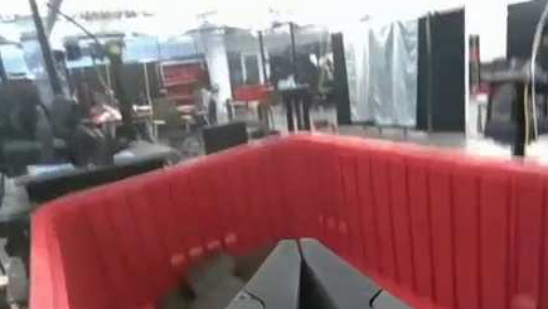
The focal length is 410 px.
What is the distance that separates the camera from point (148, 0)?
5.439 m

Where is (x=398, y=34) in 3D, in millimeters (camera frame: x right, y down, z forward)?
(1659, -1587, 5643)

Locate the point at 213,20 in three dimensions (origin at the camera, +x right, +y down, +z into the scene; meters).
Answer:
(-0.830, -1.811, 5.696)

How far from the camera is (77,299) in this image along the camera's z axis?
520 mm

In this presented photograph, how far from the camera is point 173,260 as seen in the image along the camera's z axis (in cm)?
61.9

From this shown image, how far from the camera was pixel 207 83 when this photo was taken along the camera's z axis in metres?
5.759

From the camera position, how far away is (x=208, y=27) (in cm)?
568.3

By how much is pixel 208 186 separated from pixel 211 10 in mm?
5462

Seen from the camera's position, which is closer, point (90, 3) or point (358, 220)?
point (358, 220)

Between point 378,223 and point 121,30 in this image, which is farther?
point 121,30

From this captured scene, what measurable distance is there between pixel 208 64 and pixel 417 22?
279.4cm

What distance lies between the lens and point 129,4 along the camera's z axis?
5.359 meters

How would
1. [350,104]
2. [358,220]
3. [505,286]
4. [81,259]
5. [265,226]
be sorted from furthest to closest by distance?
[350,104] → [265,226] → [358,220] → [81,259] → [505,286]

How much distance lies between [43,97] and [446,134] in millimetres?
5324

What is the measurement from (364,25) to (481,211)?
19.408 ft

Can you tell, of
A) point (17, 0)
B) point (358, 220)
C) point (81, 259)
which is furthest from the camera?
point (17, 0)

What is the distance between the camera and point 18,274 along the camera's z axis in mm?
737

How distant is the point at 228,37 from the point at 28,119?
5.347 m

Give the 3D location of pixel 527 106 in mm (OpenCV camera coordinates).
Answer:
(1962, -366, 3261)

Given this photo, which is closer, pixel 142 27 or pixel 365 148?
pixel 365 148

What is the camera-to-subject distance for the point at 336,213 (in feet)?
2.169

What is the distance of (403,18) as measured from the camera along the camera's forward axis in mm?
5573

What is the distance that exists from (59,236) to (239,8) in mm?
5638
